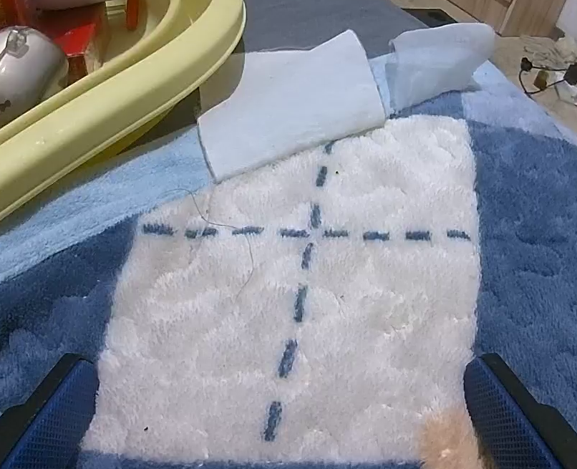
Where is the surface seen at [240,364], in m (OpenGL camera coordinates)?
(-0.011, -0.031, -0.103)

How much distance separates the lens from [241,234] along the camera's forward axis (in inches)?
4.95

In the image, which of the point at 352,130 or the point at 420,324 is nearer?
the point at 420,324

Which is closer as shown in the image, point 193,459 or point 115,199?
point 193,459

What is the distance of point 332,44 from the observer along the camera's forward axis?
0.194 metres

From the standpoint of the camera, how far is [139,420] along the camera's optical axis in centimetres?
9.2

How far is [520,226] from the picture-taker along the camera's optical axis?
0.136 m

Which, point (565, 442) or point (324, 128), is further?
point (324, 128)

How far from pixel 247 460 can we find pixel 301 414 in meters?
0.016

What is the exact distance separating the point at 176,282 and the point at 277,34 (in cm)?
13.6

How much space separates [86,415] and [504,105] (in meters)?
0.197

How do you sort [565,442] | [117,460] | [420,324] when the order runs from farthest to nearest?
[420,324], [117,460], [565,442]

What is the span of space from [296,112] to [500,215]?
82 millimetres

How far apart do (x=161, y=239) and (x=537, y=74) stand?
1.520 metres

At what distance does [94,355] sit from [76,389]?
0.016 meters

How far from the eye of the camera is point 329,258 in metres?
0.124

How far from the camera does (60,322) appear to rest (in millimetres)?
104

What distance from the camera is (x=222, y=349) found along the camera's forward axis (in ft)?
0.344

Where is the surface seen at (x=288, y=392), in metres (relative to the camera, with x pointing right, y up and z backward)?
(0.000, -0.037, -0.100)

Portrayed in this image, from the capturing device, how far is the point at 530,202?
14.3cm

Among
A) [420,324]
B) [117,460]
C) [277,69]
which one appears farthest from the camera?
[277,69]

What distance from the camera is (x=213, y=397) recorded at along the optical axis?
3.85 inches

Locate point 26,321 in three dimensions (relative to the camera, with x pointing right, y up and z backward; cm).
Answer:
(-6.9, -2.3, -10.1)
